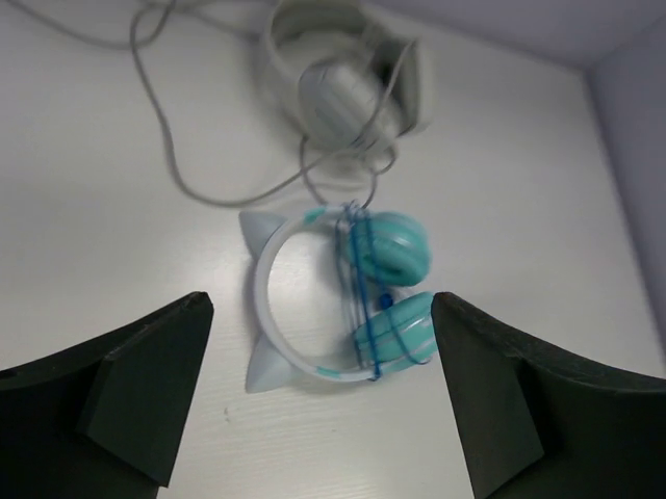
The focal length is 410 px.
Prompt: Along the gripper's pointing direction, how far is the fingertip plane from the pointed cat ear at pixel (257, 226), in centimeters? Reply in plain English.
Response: The axial distance from the jaws to the pointed cat ear at pixel (257, 226) is 20 cm.

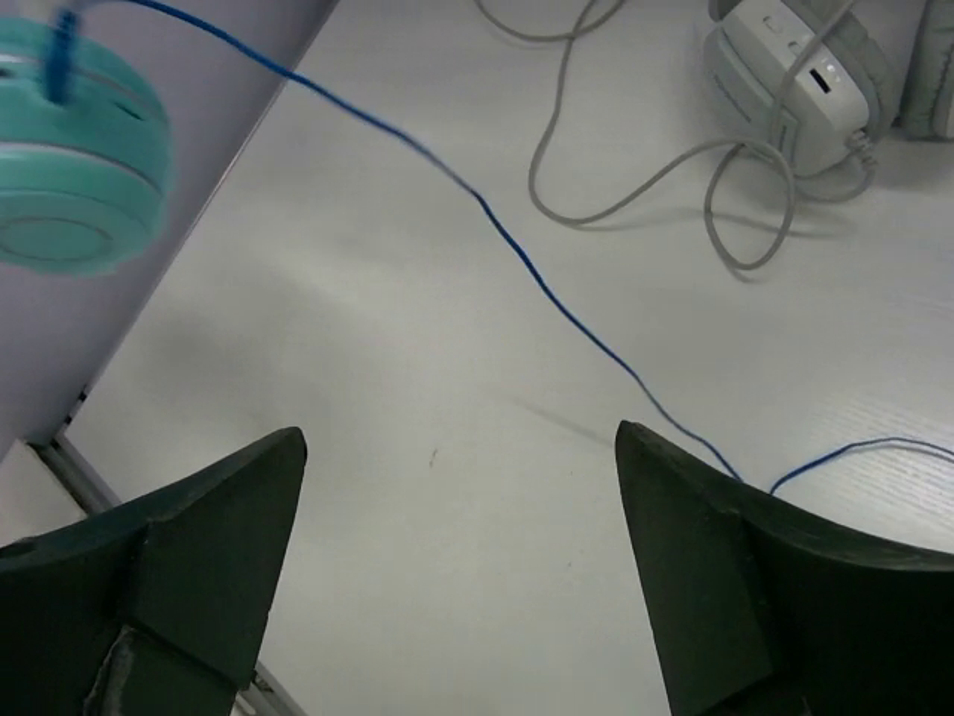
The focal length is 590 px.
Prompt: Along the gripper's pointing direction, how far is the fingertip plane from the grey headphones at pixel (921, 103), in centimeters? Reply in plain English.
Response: The axial distance from the jaws to the grey headphones at pixel (921, 103) is 20 cm.

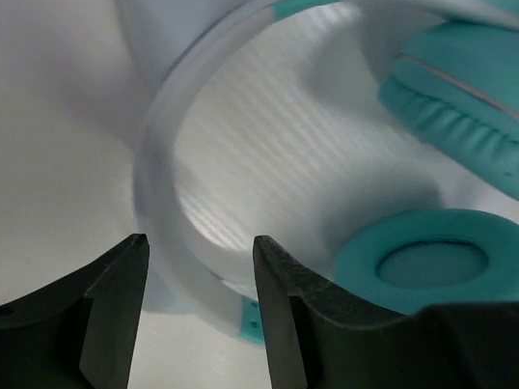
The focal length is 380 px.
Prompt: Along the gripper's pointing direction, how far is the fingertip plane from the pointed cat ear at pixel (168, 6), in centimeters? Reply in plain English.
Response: The axial distance from the jaws to the pointed cat ear at pixel (168, 6) is 7 cm.

